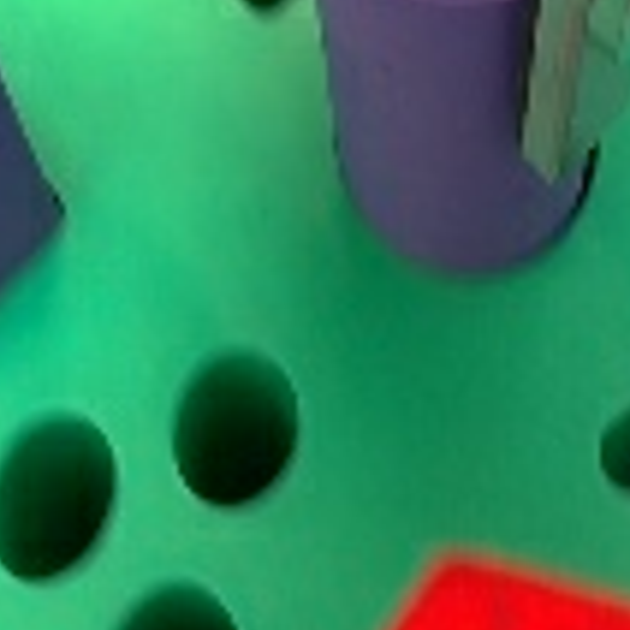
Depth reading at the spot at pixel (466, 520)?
15.6 centimetres, roughly.
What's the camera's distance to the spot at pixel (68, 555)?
About 19.8 centimetres from the camera.
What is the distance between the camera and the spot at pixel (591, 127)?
Approximately 13.0 centimetres.
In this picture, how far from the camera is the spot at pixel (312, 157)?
Maybe 18.3 centimetres.
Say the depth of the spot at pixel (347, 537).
About 15.7 centimetres.
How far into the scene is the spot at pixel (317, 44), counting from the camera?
About 19.2 centimetres.
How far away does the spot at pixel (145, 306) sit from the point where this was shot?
It's about 17.5 centimetres away.
